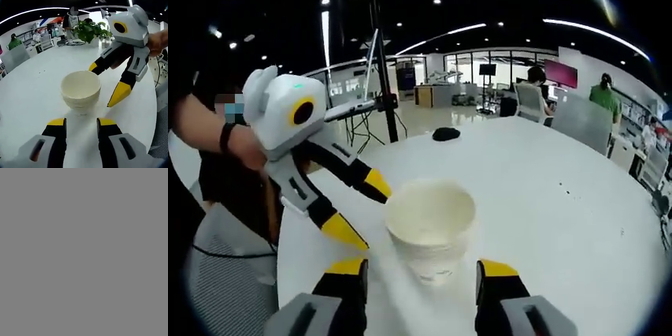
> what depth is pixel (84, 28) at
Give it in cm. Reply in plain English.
52.2 cm, roughly.
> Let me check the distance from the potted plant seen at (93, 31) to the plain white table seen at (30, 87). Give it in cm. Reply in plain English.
I get 65.0 cm.
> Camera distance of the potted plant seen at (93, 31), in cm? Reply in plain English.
Somewhere near 53.9 cm.
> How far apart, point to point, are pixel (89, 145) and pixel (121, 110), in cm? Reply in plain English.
Roughly 13.8 cm in a straight line.
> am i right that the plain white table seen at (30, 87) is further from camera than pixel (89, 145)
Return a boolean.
true
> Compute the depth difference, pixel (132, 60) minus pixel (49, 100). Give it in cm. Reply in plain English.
Something like -13.6 cm.
